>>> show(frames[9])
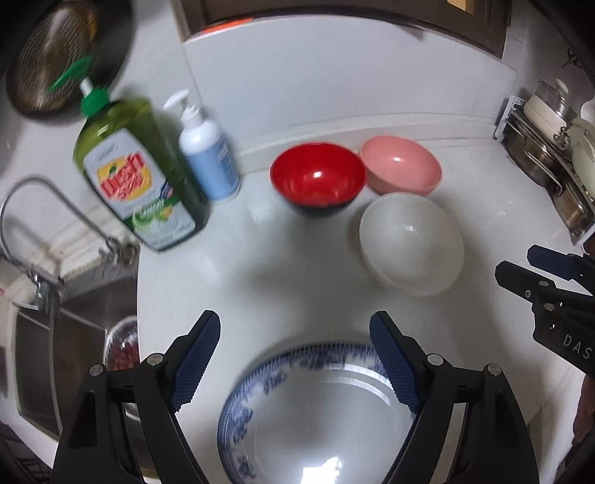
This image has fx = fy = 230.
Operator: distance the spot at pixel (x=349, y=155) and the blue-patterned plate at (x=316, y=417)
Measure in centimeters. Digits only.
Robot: 30.9
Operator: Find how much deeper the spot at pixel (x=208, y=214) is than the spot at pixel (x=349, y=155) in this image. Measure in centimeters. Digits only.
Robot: 4.6
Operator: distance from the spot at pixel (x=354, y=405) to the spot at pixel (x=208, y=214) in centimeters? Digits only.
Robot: 31.1
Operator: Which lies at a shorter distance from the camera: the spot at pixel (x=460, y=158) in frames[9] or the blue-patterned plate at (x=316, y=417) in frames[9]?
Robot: blue-patterned plate at (x=316, y=417) in frames[9]
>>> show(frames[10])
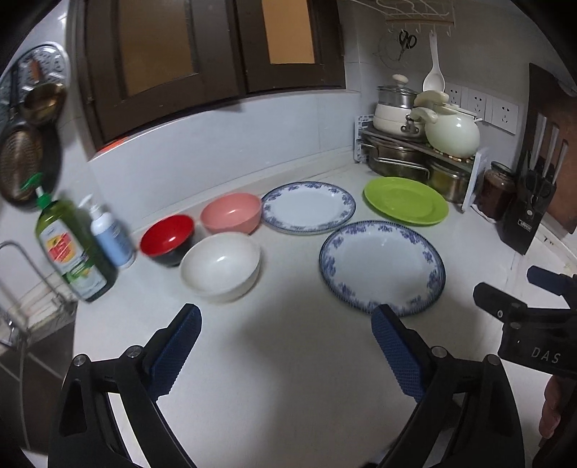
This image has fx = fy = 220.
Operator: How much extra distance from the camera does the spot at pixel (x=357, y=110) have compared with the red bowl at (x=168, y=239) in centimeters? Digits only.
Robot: 17.8
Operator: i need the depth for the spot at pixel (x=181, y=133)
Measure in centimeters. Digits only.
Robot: 38.0
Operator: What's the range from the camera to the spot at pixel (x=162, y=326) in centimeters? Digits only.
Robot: 28.5
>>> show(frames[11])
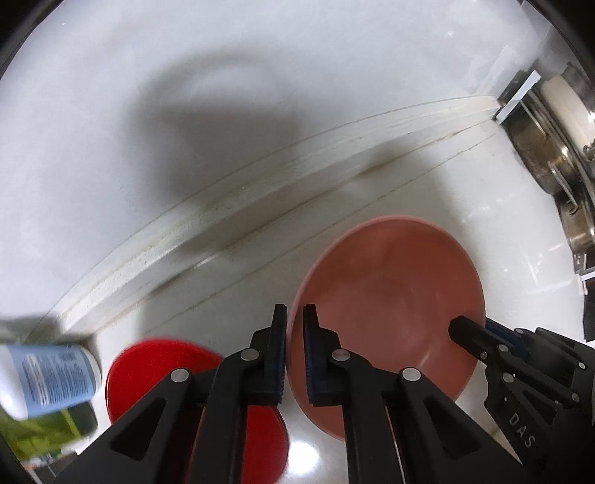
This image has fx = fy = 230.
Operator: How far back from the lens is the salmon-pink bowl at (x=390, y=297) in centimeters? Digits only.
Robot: 13.7
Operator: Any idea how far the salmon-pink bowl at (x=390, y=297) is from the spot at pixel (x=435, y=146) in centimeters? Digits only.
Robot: 19.5
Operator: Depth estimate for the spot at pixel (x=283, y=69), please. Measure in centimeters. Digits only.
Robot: 8.7
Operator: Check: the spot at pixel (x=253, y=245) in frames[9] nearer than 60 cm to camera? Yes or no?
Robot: yes
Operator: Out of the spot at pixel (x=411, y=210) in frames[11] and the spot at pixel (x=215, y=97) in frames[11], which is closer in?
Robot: spot at pixel (x=215, y=97) in frames[11]
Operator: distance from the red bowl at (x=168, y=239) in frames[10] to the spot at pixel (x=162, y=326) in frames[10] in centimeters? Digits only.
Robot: 18.4
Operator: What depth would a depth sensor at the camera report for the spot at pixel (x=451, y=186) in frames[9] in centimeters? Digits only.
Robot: 31.5
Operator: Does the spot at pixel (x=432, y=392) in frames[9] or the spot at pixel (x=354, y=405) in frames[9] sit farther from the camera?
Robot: spot at pixel (x=354, y=405) in frames[9]
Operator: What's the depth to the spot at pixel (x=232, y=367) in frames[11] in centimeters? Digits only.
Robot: 6.9
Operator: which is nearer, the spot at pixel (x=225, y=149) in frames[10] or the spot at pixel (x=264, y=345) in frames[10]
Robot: spot at pixel (x=264, y=345) in frames[10]
